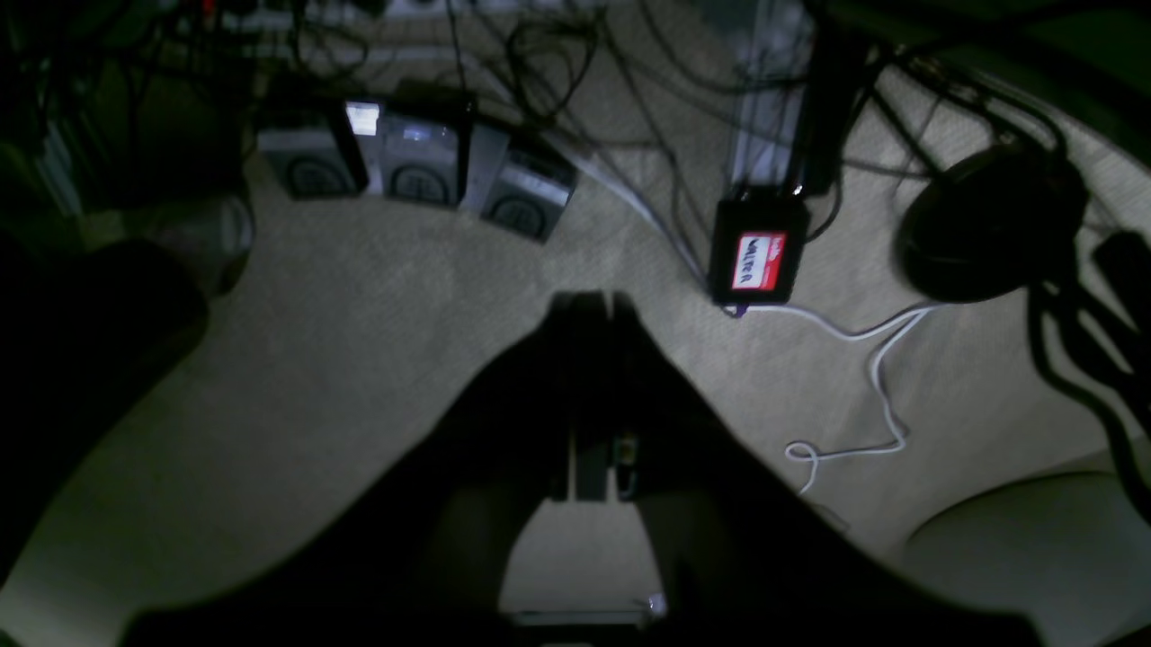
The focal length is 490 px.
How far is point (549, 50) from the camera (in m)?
0.468
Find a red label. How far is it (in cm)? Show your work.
Location: (758, 256)
Endpoints: (735, 257), (780, 264)
Apparent size = √((780 - 735)² + (264 - 257)²) = 46 px
True size ≈ 5.1 cm
Depth = focal length · true size / apparent size = 490 · 5.1 / 46 = 54.3 cm
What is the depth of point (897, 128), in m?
0.507
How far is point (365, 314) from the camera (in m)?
0.695
